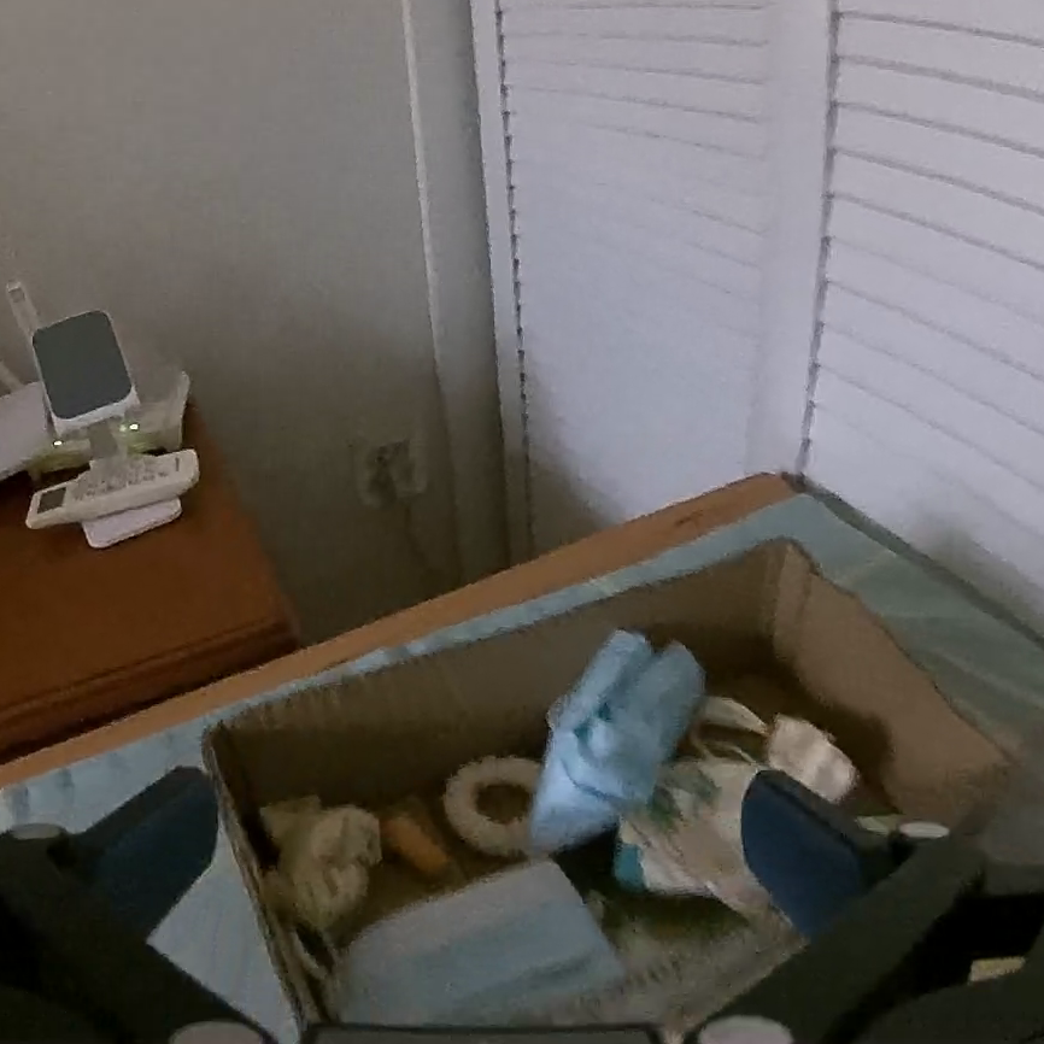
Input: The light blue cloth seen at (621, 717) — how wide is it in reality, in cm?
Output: About 3.8 centimeters, judging by the image.
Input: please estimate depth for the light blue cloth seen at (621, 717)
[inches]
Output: I'd estimate 11.2 inches.
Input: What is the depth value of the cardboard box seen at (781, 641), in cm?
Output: Close to 34.7 centimeters.
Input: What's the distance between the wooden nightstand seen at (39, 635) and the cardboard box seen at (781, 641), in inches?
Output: About 17.4 inches apart.
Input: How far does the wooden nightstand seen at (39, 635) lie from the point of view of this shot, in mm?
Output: Close to 527 millimeters.
